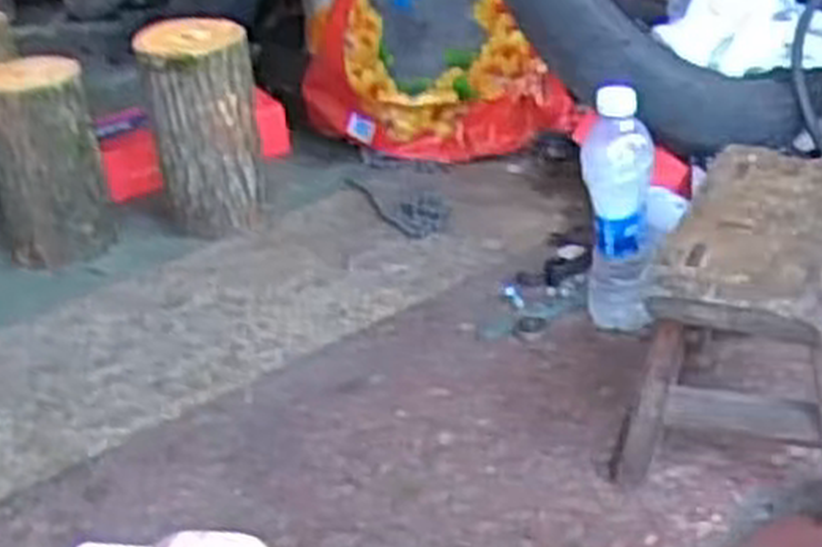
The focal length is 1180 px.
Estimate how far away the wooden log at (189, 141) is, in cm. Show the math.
Edge pixels: (184, 18), (220, 237)
Actual size ≈ 24.9 cm
Size in pixels = √((220 - 184)² + (237 - 18)²) = 222 px
Distance from the camera = focal length × actual size / size in pixels = 1180 × 24.9 / 222 = 132.4 cm
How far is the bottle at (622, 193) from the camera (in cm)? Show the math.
Edge pixels: (617, 84), (617, 331)
Actual size ≈ 22.5 cm
Size in pixels = 331 - 84 = 247 px
Distance from the camera = focal length × actual size / size in pixels = 1180 × 22.5 / 247 = 107.5 cm
